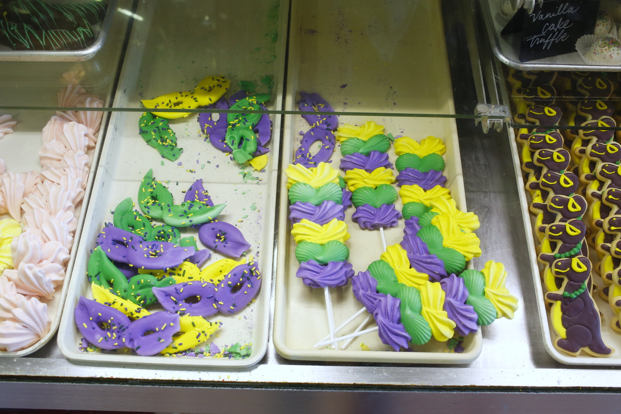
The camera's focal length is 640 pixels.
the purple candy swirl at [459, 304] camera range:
718 millimetres
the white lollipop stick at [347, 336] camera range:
741 millimetres
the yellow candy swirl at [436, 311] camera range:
720 millimetres
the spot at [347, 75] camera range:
906 millimetres
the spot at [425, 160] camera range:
851 millimetres
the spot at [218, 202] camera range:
852 millimetres
